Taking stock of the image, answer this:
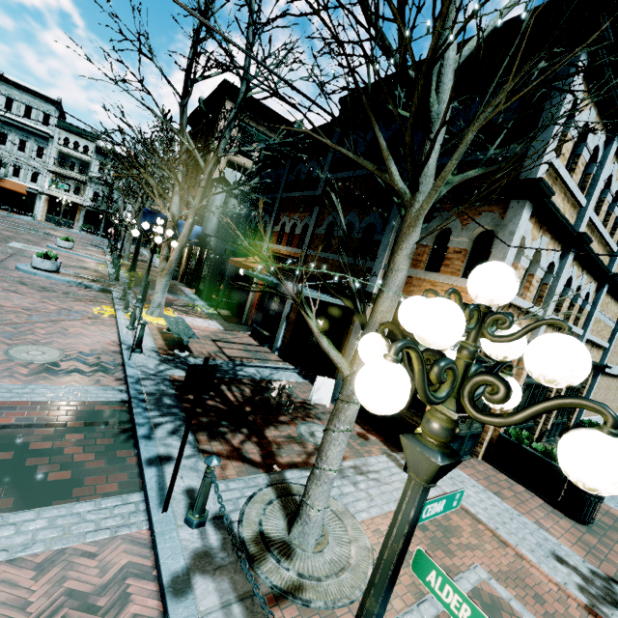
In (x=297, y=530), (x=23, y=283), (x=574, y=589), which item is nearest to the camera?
(x=297, y=530)

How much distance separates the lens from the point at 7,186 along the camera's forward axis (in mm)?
34844

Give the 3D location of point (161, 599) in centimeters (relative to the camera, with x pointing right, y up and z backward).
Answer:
(-145, -285, -303)

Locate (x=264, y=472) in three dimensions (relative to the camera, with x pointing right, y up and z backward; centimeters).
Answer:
(-75, -274, -517)

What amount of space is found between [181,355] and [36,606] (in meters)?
6.57

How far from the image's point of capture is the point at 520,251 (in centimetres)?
664

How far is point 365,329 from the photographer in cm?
394

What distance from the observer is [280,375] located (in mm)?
9945

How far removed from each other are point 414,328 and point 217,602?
138 inches

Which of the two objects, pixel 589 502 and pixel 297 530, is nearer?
pixel 297 530

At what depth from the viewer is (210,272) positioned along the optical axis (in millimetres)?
18438

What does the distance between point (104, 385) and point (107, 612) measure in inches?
180

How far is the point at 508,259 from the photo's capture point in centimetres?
602

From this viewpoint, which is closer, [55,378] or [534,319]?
[55,378]

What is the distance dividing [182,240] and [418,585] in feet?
37.7

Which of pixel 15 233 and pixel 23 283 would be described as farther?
pixel 15 233

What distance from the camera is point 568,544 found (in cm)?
579

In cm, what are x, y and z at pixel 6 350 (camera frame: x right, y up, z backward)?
(-656, -89, -670)

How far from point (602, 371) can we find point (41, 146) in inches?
2165

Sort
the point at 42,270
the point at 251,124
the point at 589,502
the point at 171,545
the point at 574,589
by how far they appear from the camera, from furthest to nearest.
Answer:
the point at 251,124, the point at 42,270, the point at 589,502, the point at 574,589, the point at 171,545

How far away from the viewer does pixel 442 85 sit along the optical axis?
3.51 meters

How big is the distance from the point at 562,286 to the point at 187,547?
10.0 metres

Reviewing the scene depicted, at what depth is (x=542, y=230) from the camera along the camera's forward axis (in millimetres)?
6836
